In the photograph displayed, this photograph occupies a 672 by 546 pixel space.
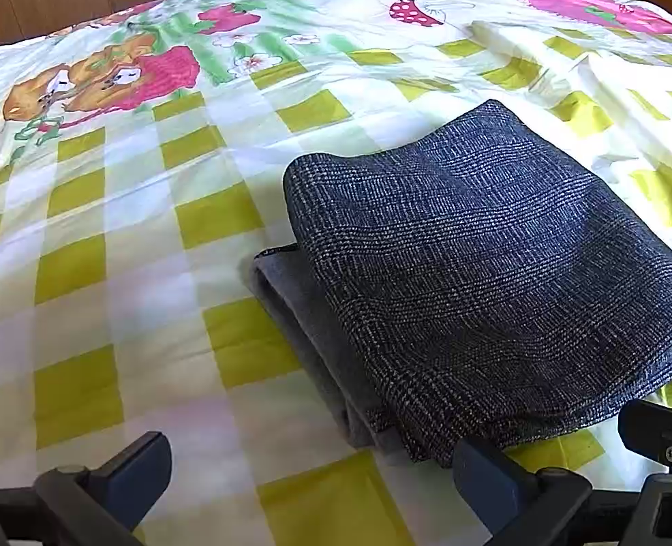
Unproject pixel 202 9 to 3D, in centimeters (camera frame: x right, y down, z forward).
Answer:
(-23.4, -48.2, 81.0)

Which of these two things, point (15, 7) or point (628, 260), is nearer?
point (628, 260)

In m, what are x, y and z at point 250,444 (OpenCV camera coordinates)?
(-0.040, 0.081, 0.229)

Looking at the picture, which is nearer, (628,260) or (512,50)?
(628,260)

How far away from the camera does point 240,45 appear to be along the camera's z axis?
607 millimetres

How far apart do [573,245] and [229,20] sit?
2.245ft

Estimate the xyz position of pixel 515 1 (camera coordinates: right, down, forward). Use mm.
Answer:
(307, -469, 741)

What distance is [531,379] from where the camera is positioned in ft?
0.635

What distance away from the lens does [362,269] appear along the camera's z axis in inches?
9.48

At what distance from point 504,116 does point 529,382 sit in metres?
0.222

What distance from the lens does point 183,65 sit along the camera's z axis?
1.956ft

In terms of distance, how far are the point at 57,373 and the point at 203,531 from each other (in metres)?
0.136

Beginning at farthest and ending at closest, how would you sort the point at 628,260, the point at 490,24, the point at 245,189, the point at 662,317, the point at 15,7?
1. the point at 15,7
2. the point at 490,24
3. the point at 245,189
4. the point at 628,260
5. the point at 662,317

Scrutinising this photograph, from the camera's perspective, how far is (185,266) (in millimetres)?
316

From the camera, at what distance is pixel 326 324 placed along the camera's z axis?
24.6 centimetres

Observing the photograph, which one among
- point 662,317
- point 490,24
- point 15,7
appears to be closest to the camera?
point 662,317

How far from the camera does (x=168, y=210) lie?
14.30 inches

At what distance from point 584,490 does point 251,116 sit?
0.442 meters

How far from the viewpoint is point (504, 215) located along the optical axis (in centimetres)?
28.6

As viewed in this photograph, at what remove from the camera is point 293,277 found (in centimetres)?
26.8

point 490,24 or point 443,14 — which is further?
point 443,14

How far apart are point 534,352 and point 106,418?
218mm

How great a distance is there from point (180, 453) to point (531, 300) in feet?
0.630
